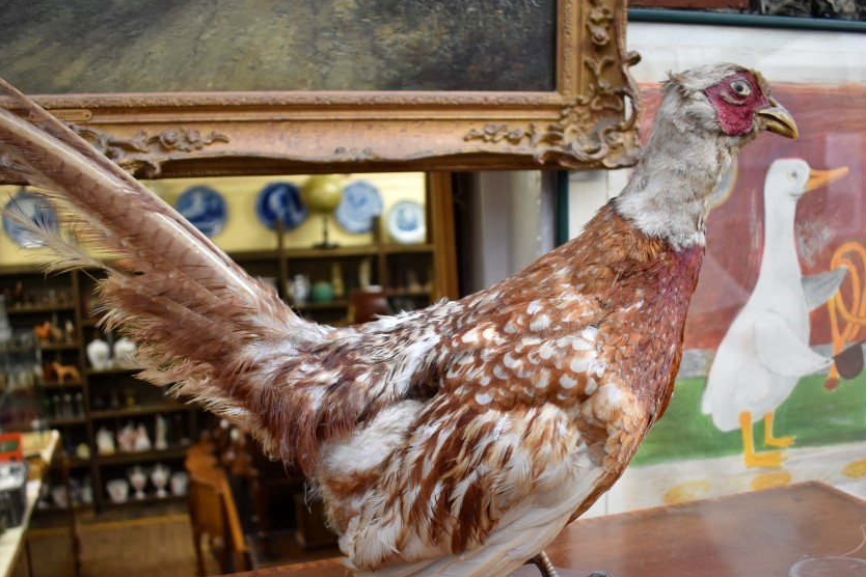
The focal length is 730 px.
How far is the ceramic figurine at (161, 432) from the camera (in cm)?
441.4
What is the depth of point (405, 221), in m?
4.20
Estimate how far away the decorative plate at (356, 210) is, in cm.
418.0
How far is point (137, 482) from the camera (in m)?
4.40
